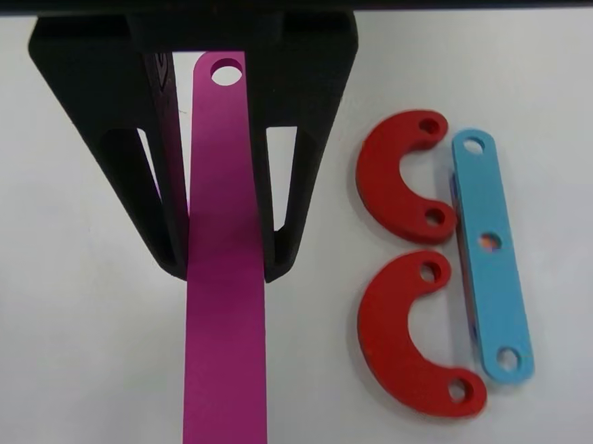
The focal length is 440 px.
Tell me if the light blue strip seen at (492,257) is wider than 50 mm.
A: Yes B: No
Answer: B
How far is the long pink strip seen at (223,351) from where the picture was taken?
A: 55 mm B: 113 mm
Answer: B
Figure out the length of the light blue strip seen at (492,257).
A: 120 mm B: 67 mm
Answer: A
